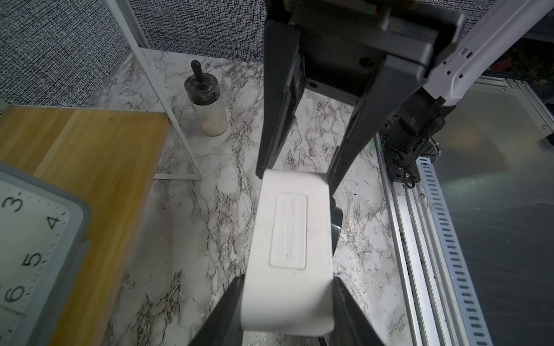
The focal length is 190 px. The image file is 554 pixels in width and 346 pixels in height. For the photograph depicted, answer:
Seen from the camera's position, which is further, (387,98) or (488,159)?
(488,159)

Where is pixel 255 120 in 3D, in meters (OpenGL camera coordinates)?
(-0.070, 0.130, -0.482)

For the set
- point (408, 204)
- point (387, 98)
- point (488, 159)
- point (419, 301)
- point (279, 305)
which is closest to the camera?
point (279, 305)

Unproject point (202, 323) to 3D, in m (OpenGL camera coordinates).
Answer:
(-0.121, -0.205, -0.287)

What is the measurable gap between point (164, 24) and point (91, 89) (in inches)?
10.67

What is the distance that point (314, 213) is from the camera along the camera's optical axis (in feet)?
0.318

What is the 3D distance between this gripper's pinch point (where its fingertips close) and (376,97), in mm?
100

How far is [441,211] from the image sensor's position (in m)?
0.415

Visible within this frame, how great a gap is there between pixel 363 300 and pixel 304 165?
0.258m

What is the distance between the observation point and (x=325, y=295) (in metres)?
0.080

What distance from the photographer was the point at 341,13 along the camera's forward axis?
0.300 feet

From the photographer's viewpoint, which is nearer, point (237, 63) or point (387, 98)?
point (387, 98)

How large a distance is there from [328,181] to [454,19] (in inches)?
3.60

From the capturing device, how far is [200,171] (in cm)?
36.8

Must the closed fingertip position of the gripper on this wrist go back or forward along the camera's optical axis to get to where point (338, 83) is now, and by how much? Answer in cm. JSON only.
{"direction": "forward", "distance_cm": 3.4}

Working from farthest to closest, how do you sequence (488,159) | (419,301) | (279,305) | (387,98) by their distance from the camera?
1. (488,159)
2. (419,301)
3. (387,98)
4. (279,305)

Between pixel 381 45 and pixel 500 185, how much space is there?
0.610 meters

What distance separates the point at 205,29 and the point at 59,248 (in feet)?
2.030

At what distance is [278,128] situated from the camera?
0.127 m

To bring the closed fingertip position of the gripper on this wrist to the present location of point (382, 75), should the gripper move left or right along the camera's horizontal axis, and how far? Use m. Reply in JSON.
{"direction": "right", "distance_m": 0.047}

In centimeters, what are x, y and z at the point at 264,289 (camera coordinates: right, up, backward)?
(-0.7, -4.2, -7.5)

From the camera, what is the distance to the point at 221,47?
60.4cm

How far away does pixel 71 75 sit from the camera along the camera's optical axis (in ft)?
1.485

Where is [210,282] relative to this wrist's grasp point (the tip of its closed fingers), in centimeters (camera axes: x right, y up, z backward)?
(-11.8, -11.1, -21.6)

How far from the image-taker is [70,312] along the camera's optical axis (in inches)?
6.12

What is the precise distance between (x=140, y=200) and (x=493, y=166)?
0.743m
